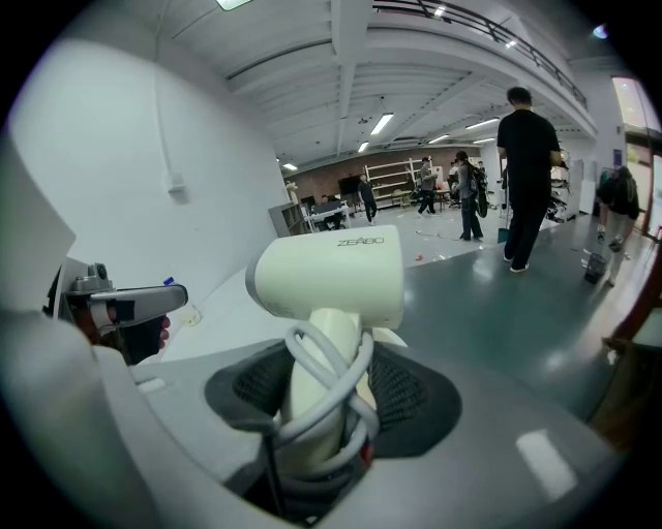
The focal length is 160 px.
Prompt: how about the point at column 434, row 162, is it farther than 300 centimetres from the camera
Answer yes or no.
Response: Yes

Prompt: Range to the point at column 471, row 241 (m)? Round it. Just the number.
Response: 2.29

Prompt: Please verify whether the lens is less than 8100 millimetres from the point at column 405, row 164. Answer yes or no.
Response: Yes

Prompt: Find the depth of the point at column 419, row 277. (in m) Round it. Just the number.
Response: 1.65

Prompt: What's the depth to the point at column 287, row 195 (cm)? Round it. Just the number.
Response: 228

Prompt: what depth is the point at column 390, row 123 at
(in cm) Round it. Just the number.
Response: 318

